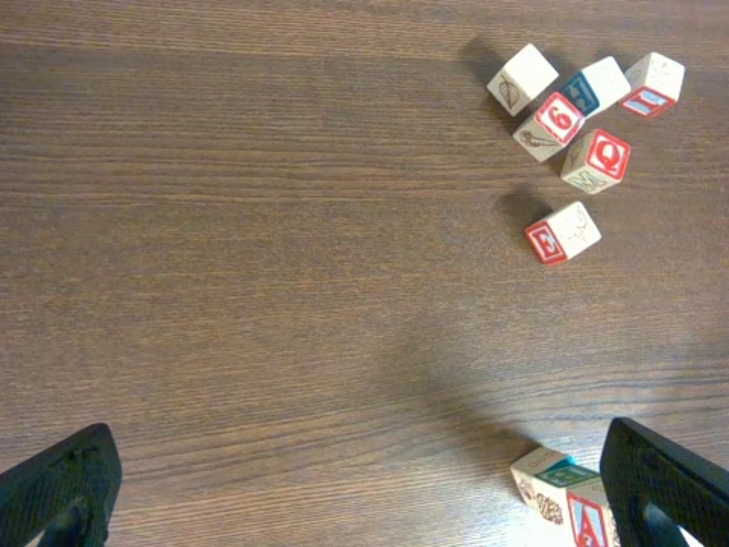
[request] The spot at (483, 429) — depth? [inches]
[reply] 12.7 inches
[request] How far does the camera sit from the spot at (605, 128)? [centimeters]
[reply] 38.2 centimeters
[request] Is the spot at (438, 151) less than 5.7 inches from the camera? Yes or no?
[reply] no
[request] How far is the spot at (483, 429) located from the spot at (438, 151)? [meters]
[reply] 0.192 meters
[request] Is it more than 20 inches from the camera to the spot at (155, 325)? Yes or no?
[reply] no
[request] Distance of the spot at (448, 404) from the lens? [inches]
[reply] 12.6 inches
